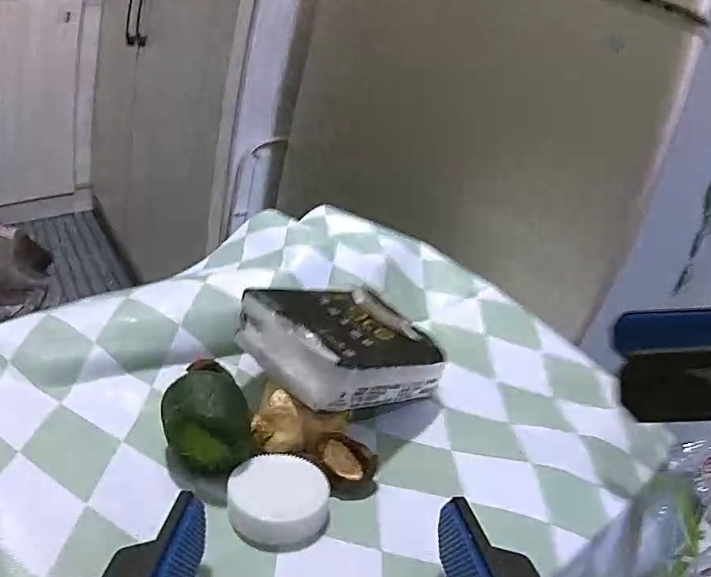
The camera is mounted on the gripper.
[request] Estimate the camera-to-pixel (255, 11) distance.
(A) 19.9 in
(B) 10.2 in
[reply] (A)
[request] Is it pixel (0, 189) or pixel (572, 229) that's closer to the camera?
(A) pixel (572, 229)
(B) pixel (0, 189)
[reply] (A)
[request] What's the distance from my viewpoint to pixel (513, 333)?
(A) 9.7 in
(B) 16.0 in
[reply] (A)
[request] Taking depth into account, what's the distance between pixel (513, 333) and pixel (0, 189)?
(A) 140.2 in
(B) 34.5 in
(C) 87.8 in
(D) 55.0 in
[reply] (D)
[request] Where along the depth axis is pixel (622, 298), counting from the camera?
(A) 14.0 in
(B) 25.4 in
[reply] (A)
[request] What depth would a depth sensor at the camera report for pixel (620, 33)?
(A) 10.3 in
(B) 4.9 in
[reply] (A)
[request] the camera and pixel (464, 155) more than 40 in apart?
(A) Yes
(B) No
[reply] (B)
